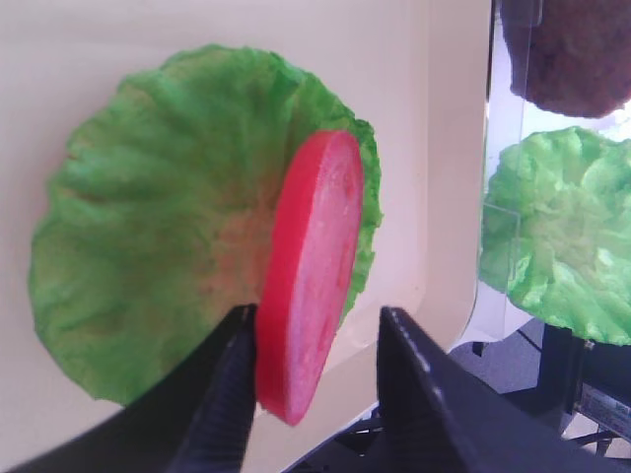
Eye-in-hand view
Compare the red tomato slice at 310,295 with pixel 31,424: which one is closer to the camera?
the red tomato slice at 310,295

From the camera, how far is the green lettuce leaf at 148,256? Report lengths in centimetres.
about 13.8cm

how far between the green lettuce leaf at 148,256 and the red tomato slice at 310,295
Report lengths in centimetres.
about 5.6cm

